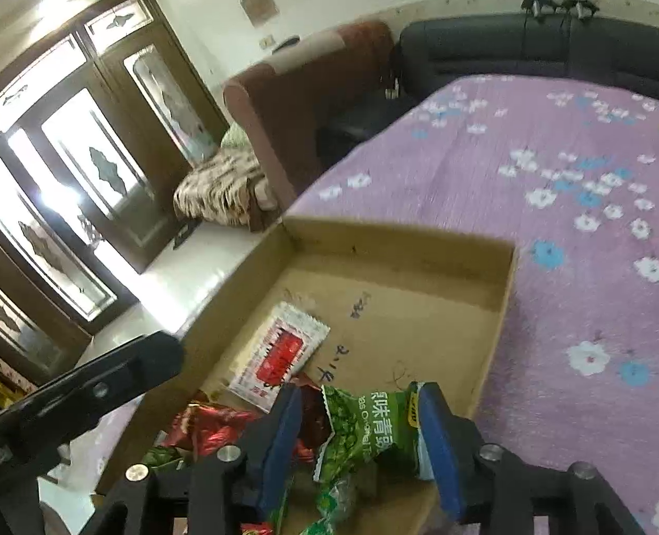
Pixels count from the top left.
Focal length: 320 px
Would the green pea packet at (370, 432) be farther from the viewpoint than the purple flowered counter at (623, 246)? no
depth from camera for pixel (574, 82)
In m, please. roughly 0.377 metres
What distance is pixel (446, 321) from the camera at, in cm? roughly 18.8 centimetres
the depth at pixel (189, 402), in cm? roughly 22.7 centimetres
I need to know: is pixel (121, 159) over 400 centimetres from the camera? no
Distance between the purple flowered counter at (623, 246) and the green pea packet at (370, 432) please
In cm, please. roughly 22.1 centimetres
